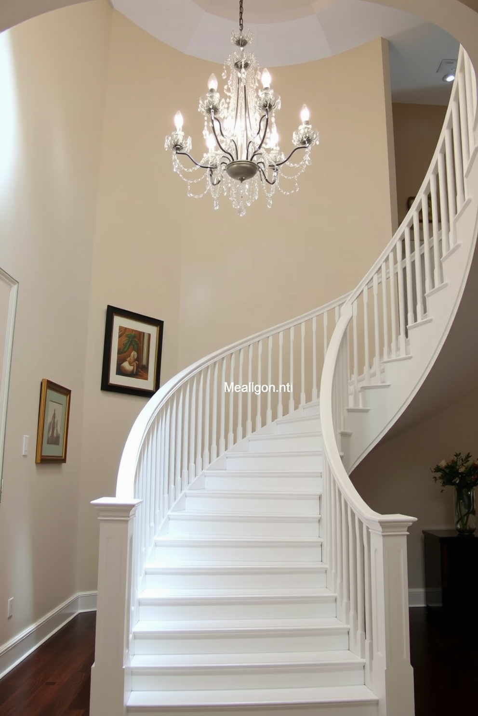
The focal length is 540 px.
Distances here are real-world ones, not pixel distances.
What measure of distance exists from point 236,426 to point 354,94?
395 cm

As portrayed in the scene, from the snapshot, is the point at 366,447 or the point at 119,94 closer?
the point at 366,447

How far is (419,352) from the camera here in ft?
12.2

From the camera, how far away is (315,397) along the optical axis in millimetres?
4934

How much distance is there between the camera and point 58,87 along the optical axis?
4223 mm

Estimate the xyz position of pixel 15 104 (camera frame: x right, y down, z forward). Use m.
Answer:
(-1.40, -1.59, 3.39)

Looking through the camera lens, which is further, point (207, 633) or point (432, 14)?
point (207, 633)

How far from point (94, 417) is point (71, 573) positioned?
130cm

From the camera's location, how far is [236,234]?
19.4 ft

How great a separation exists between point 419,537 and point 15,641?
3572mm

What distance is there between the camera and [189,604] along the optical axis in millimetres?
3082

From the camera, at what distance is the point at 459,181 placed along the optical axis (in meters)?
3.19

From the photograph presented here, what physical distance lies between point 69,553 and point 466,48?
14.0 feet

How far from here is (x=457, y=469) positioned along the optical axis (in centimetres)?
480

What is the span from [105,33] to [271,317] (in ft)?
10.8

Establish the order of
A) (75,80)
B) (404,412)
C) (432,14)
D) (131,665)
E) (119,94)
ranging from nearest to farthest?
(432,14)
(131,665)
(404,412)
(75,80)
(119,94)

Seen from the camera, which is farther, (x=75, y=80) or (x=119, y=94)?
(x=119, y=94)

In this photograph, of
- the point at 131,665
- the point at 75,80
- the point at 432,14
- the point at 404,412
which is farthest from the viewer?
the point at 75,80

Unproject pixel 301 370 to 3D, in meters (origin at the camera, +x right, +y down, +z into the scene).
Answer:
(0.59, 0.12, 5.14)

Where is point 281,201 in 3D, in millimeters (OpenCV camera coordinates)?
(471, -1729, 6004)

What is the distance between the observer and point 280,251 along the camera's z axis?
5.91 metres

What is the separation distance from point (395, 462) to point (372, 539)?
9.18 feet

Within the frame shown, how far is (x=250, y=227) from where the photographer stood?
5941 mm
